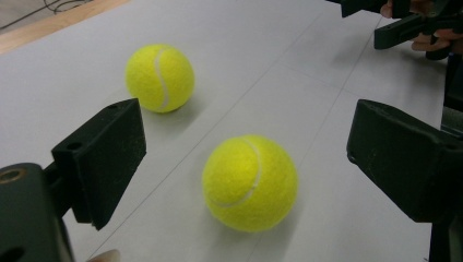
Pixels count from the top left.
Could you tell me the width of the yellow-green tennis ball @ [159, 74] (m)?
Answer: 0.061 m or so.
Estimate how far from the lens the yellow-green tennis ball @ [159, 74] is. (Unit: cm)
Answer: Depth: 20.6 cm.
